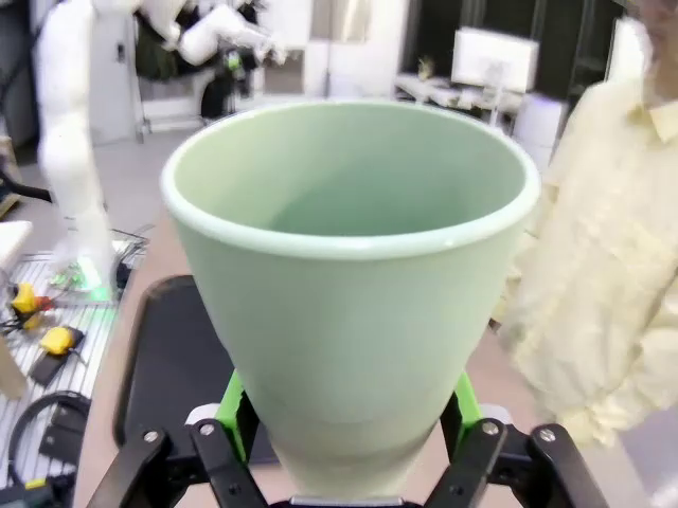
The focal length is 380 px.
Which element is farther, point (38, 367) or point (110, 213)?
point (110, 213)

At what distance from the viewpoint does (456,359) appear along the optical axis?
3.27 inches

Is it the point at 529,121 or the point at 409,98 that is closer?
the point at 529,121

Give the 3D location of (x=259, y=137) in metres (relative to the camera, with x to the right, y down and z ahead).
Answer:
(-0.024, -0.037, 0.105)

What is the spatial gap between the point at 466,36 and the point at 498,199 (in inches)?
119.28

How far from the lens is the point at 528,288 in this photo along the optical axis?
0.70 meters

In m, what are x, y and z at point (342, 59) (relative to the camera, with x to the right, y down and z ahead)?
(0.023, -2.216, 3.728)

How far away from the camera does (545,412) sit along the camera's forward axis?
65.1cm

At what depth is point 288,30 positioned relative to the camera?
337.8cm

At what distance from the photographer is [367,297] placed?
0.194 feet

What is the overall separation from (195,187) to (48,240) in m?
2.84

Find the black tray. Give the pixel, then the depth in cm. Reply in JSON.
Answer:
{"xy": [175, 360], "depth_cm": 48.7}

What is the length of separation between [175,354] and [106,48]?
3.98 m

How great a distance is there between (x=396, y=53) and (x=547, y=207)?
12.605 ft

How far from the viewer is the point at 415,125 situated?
0.11 metres

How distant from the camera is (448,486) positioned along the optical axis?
77 mm

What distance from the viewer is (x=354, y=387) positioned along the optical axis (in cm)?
7.7
